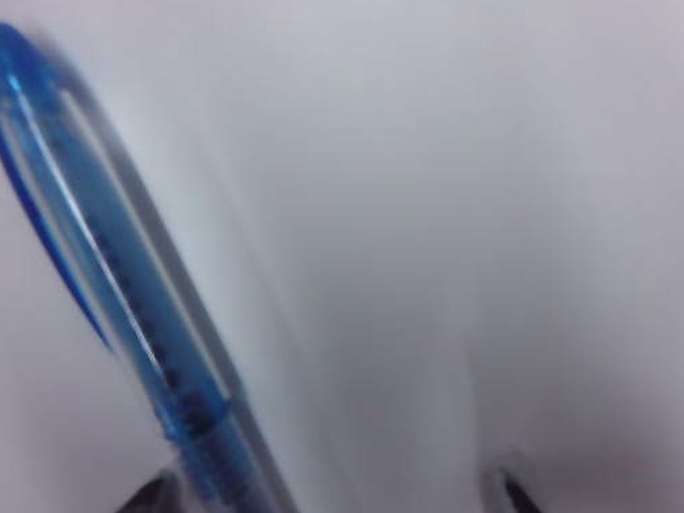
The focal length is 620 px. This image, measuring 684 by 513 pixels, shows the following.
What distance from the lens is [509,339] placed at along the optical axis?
0.364 ft

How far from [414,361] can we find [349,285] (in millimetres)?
19

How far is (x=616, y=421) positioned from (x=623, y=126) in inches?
2.10

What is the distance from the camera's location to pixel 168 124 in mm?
110

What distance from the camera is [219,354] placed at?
4.56 inches

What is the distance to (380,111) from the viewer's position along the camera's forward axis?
10.7 centimetres

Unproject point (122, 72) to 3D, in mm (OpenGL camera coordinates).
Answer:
(-38, 32, -110)

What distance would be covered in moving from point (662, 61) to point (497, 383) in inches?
2.47

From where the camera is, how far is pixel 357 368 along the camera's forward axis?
0.115 metres

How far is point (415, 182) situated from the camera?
10.8 cm

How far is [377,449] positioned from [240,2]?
0.084m

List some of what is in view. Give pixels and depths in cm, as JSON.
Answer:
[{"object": "pen", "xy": [117, 285], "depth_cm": 10.5}]

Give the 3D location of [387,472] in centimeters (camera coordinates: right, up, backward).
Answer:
(0.9, -4.1, -11.8)

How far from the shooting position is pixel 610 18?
10.1 centimetres

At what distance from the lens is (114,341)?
108 millimetres
